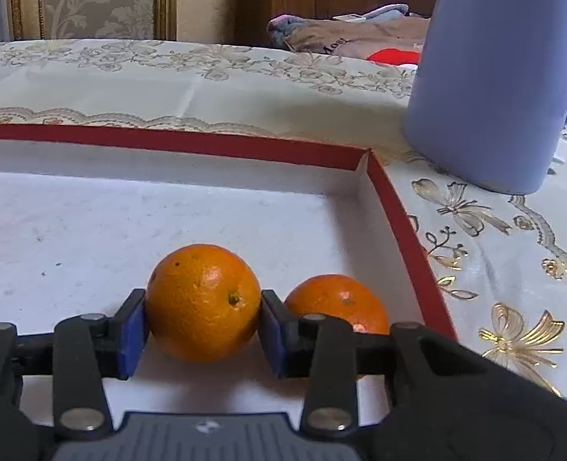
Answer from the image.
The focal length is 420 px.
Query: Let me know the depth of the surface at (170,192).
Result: 9.5 inches
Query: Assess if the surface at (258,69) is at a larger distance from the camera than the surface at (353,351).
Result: yes
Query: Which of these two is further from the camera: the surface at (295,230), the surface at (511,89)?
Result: the surface at (511,89)
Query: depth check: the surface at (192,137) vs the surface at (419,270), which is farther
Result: the surface at (192,137)
